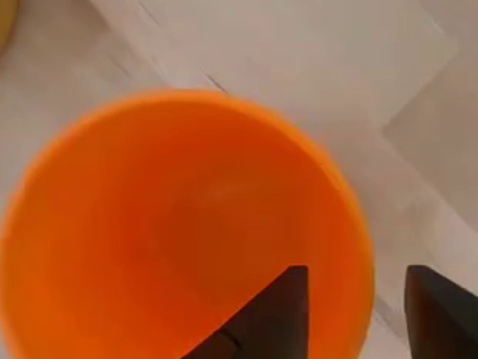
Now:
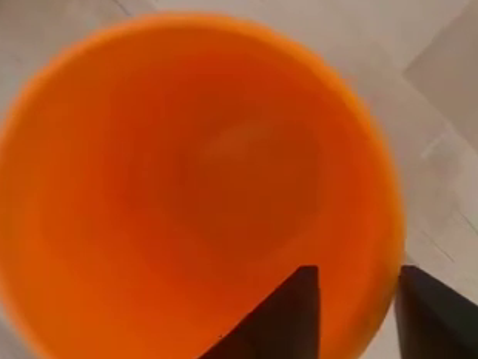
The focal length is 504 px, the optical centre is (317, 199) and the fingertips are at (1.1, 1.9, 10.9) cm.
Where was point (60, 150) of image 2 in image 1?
[66, 205]
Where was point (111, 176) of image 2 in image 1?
[109, 227]
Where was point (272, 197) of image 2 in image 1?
[256, 246]
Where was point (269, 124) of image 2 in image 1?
[255, 178]
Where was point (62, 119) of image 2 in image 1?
[69, 177]
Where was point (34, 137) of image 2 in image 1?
[44, 195]
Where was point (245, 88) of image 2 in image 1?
[235, 147]
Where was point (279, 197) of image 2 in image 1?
[264, 246]
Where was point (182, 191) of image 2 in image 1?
[173, 240]
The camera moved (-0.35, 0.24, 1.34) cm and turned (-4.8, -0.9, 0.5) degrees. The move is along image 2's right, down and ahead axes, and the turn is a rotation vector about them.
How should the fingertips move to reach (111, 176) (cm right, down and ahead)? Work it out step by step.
Match in image 1: (109, 227)
Lens distortion: small
Without the rotation = (109, 227) rotated by (4.8, 0.9, -0.5) degrees = (119, 186)
Parallax in y = 186 − 176 = 10 px
Pixels from centre = 186 − 199 = -13 px
Depth = (focal length × move down − pixels from centre × move ahead) / parallax = (504 × 0.24 − (-13) × 1.34) / 10 = (120.96 − (-17.42)) / 10 = 138.38 / 10 = 13.8 cm
Right of the camera = (x − centre x) × depth / focal length = (111 − 317) × 13.8 / 504 = -5.6 cm
Down from the camera = (y − centre y) × depth / focal length = (176 − 199) × 13.8 / 504 = -0.6 cm
Offset = (right, down, depth) − fingertips = (-5.6, -0.6, 13.8) − (1.1, 1.9, 10.9) = (-6.7, -2.5, 2.9) cm
Between the fingers? no
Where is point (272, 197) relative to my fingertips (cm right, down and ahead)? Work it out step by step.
Match in image 1: (256, 246)
Lens distortion: small
Without the rotation = (256, 246) rotated by (4.8, 0.9, -0.5) degrees = (264, 204)
Parallax in x = 264 − 272 = -8 px, too small to triangulate
Estimated depth ≈ 17.6 cm
Right of the camera = (x − centre x) × depth / focal length = (272 − 317) × 17.6 / 504 = -1.6 cm
Down from the camera = (y − centre y) × depth / focal length = (197 − 199) × 17.6 / 504 = -0.1 cm
Offset = (right, down, depth) − fingertips = (-1.6, -0.1, 17.6) − (1.1, 1.9, 10.9) = (-2.7, -2.0, 6.7) cm
Between the fingers? no
